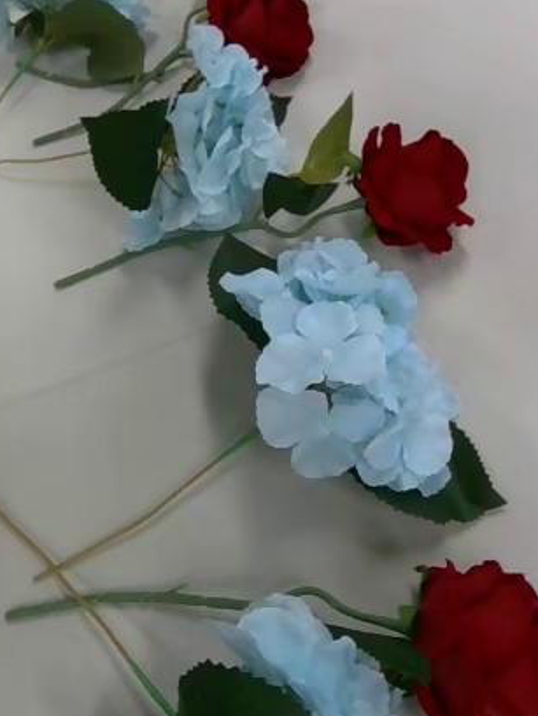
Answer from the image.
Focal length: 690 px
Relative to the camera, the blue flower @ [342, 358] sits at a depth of 14 in.
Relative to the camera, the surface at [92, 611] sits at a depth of 16 in.
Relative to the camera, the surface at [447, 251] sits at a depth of 19 in.
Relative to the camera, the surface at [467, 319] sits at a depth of 18 in.
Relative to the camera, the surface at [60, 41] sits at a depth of 25 in.
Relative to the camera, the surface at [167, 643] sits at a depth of 15 in.
